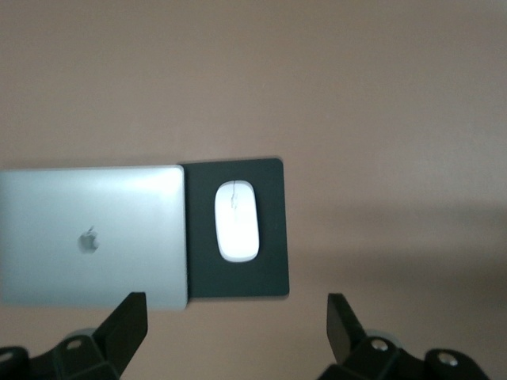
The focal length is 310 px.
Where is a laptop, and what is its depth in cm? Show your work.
Position in the image: (92, 235)
Edges: (93, 168), (93, 305)
Size in the image = 305 - 168 = 137 px
Physical size: about 21.2 cm
Distance from the camera = focal length * physical size / size in the image = 310 * 21.2 / 137 = 48.0 cm
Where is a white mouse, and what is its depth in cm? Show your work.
Position in the image: (236, 223)
Edges: (232, 181), (240, 262)
Size in the image = sqrt((240 - 232)^2 + (262 - 181)^2) = 81 px
Physical size: about 11.9 cm
Distance from the camera = focal length * physical size / size in the image = 310 * 11.9 / 81 = 45.5 cm
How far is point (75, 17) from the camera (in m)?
0.471
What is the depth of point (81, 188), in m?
0.465
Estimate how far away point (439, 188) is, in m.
0.433
